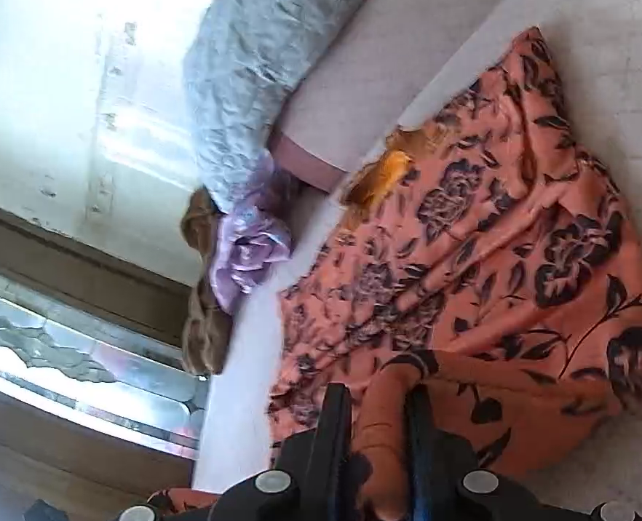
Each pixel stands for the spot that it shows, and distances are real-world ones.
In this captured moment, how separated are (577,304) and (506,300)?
46mm

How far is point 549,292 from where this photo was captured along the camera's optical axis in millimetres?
211

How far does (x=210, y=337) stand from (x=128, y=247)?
0.757 meters

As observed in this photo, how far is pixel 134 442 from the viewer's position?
119.5 cm

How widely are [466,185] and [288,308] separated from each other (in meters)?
0.323

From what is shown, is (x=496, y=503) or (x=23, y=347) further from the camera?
(x=23, y=347)

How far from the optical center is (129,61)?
933mm

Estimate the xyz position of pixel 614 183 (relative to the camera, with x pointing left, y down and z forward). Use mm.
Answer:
(-161, -44, 207)

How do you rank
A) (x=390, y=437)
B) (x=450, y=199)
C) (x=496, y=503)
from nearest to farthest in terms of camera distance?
(x=496, y=503), (x=390, y=437), (x=450, y=199)

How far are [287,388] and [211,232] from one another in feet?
2.255

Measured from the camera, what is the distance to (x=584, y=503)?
150 millimetres

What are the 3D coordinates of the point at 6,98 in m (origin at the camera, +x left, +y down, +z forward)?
(0.930, -0.469, 1.009)

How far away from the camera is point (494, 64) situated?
0.351 metres

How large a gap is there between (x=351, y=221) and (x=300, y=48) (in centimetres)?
24.3

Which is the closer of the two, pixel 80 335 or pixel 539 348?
pixel 539 348

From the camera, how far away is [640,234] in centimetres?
18.1

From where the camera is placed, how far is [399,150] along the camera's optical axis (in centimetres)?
45.8

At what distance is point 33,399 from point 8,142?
0.783 m

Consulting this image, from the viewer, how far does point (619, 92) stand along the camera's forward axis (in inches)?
8.66

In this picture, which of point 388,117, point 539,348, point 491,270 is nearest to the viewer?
point 539,348

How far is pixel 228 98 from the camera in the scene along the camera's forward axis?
0.637 meters

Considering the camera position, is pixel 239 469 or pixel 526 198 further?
pixel 239 469

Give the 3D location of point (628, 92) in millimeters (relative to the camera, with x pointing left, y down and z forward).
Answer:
(-185, -105, 213)
